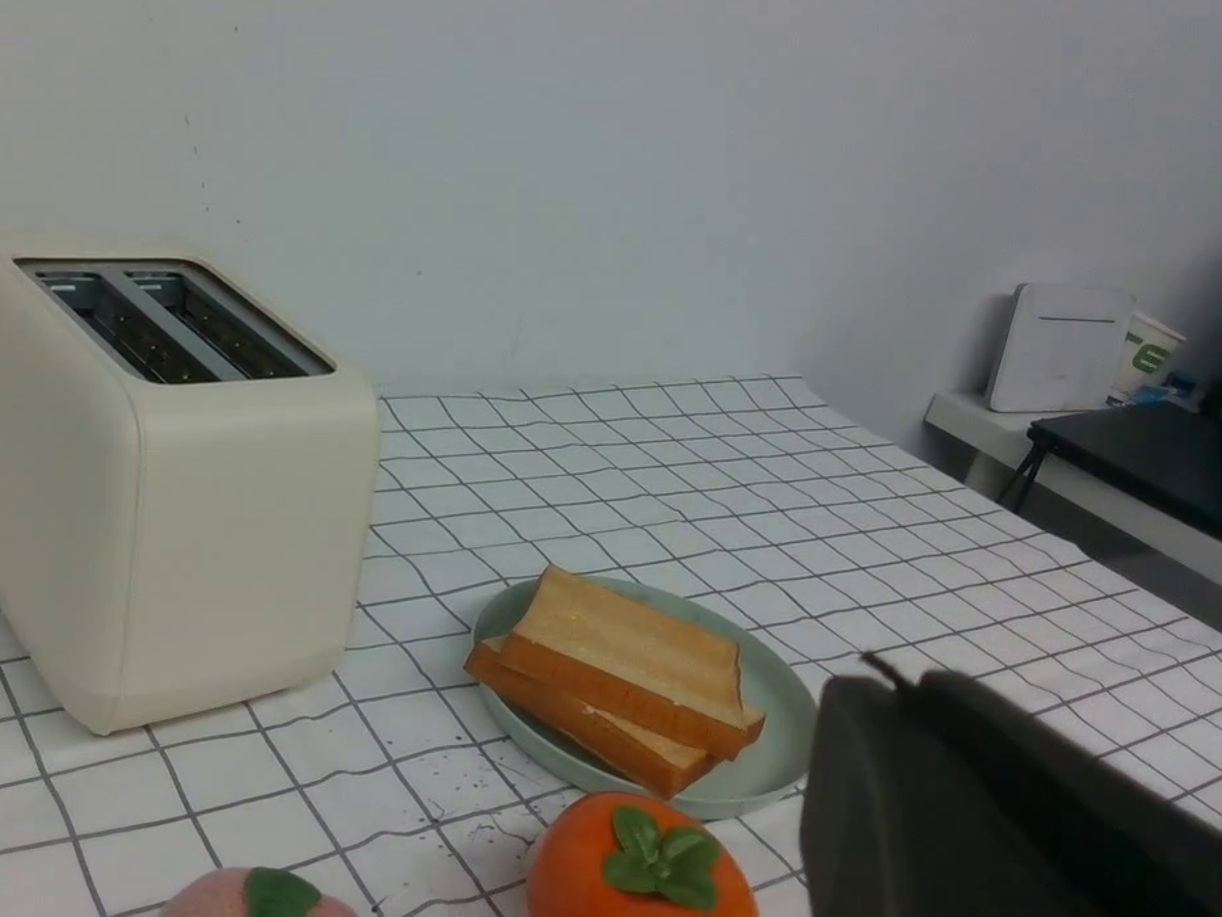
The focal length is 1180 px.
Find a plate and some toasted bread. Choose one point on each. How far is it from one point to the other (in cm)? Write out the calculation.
Plate: pixel (744, 783), depth ≈ 58.8 cm
Toasted bread: pixel (662, 764), depth ≈ 53.9 cm
Offset in the image plane ≈ 5.4 cm
Depth offset = 58.8 - 53.9 = 4.9 cm
Total distance = √(offset in the image plane² + depth offset²) = √(5.4² + 4.9²) = 7.3 cm
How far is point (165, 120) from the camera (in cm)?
73.9
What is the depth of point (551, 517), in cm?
81.5
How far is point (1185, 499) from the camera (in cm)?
108.1
